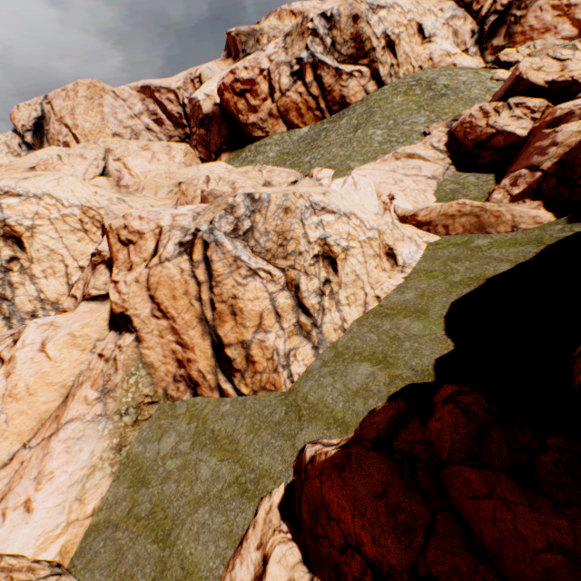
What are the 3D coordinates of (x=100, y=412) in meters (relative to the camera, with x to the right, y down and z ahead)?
(-8.62, 5.54, 13.17)

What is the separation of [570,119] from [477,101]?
2127 cm

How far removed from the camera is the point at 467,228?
55.2 ft

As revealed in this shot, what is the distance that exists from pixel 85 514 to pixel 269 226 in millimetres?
13844

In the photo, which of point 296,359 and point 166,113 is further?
point 166,113

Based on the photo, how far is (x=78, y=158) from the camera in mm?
39281

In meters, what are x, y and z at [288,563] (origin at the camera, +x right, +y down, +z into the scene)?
(-0.06, 7.01, 7.46)

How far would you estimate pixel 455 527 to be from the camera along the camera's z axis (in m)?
6.09

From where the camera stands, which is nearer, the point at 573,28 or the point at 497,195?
the point at 497,195

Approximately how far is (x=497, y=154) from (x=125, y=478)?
31.1m

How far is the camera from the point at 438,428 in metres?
8.38

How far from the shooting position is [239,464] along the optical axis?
1060cm

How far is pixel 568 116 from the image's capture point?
1841 cm

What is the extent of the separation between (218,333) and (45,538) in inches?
358

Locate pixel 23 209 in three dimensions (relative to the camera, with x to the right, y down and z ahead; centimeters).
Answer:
(-2183, -663, 2372)

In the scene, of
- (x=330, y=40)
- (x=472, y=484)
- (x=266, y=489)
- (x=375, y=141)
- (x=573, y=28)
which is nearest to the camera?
(x=472, y=484)

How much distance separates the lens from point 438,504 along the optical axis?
668 cm

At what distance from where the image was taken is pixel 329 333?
13812 mm

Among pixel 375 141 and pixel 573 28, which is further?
pixel 573 28

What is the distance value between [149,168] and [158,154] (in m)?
2.43

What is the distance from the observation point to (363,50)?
4331cm

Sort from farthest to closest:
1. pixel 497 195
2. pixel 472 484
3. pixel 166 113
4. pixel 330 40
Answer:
pixel 166 113, pixel 330 40, pixel 497 195, pixel 472 484

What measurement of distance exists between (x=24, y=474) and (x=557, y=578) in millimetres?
17221
